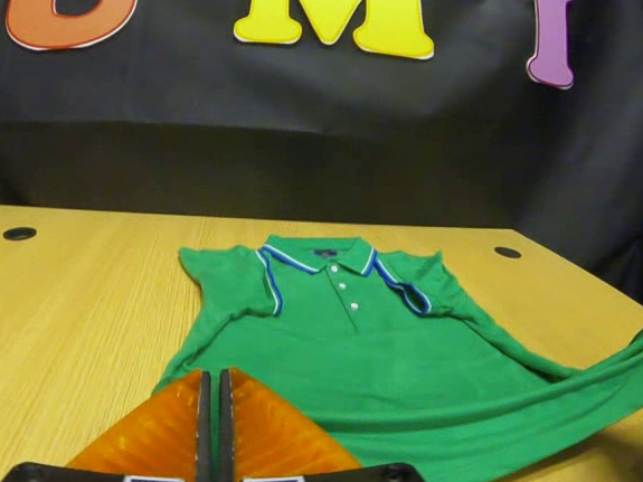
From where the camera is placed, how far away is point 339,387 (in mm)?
229

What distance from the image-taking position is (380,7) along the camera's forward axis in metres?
0.489

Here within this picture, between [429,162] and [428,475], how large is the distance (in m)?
0.556

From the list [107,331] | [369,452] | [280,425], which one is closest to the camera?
[280,425]

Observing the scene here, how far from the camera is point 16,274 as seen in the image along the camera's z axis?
27.0 cm

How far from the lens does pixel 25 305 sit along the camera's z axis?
23.1cm

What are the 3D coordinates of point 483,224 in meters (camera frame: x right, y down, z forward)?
(0.351, -0.037, 0.713)

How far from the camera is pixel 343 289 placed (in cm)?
36.7

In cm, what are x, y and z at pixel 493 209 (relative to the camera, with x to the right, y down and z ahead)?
(37.8, -7.1, 71.1)

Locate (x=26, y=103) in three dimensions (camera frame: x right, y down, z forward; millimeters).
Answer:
(-450, -259, 385)

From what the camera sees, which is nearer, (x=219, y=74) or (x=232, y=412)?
(x=232, y=412)

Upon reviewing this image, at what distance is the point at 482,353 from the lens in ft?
0.935

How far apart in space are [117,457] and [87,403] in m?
0.144

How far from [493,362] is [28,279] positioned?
0.451 meters

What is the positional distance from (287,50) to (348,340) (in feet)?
1.552

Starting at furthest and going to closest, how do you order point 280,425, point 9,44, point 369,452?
point 9,44, point 369,452, point 280,425

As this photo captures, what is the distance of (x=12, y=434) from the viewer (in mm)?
121

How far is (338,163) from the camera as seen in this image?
1.866 feet

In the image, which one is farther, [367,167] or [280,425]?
[367,167]

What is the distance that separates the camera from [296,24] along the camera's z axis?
474 mm

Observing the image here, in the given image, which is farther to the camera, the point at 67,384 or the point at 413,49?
the point at 413,49

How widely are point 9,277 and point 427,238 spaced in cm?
59.3

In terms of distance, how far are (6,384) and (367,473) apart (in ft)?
0.774
